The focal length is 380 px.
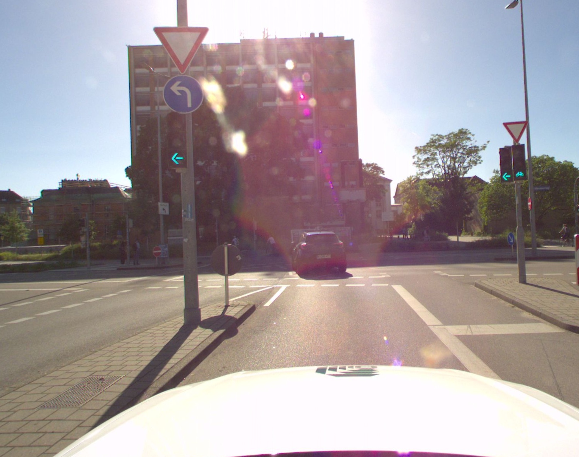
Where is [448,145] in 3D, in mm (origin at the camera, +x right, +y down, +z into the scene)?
(24387, -12560, 54413)

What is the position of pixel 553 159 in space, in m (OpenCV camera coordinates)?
(25.40, -6.49, 32.77)

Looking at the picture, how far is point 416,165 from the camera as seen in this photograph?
60952mm

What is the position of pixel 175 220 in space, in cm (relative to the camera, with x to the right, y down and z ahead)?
(-1344, -100, 4834)

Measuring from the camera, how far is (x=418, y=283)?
376 inches

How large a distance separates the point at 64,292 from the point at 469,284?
11.8 meters

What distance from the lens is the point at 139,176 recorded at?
46.1 m

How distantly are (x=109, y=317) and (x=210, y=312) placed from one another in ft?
7.49

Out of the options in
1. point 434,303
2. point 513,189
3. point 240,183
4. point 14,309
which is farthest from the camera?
point 240,183

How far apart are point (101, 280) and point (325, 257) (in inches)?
364

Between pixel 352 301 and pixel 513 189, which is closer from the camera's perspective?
pixel 352 301

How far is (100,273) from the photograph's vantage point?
20.9m

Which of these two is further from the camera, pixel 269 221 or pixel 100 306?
pixel 269 221

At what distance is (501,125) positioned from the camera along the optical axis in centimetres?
807

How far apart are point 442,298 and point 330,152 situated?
6575 centimetres

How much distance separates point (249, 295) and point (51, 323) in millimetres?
3741

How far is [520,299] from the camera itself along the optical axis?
649 centimetres

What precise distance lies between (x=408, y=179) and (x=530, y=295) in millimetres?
65573

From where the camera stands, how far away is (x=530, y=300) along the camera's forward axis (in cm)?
629

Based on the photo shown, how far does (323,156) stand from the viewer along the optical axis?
2806 inches

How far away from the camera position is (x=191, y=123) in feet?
20.2

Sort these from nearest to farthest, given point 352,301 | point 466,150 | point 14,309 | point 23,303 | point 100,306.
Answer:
point 352,301, point 100,306, point 14,309, point 23,303, point 466,150
